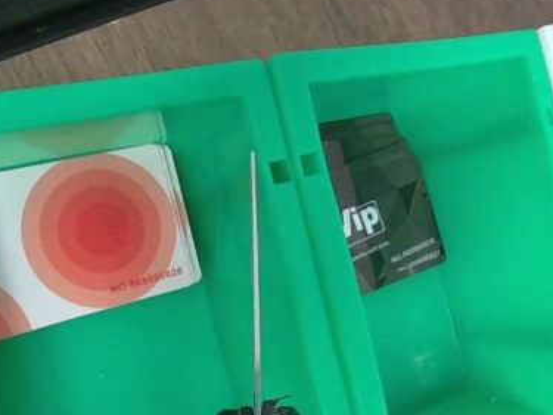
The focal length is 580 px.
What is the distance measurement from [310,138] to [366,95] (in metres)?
0.06

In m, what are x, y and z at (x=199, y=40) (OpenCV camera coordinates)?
(-0.034, -0.073, 0.255)

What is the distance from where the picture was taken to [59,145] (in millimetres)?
178

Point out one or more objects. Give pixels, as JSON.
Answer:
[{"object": "card", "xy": [254, 285]}]

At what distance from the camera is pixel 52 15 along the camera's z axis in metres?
0.26

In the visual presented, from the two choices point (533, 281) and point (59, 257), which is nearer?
point (59, 257)

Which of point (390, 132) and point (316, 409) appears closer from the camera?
point (316, 409)

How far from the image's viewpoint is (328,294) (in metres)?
0.17

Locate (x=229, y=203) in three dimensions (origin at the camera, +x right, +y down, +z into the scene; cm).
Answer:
(-1.6, -0.1, 20.0)

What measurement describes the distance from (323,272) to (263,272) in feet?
0.07

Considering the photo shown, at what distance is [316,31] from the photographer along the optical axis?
0.925 feet

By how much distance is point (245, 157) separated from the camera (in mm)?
180

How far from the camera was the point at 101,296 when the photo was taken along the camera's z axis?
7.88 inches

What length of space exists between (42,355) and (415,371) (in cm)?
17.0

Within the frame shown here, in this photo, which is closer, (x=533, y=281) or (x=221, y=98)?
(x=221, y=98)

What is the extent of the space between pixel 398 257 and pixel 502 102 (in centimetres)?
8.1

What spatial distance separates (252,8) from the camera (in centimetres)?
26.9

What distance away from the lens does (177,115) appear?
0.18 metres
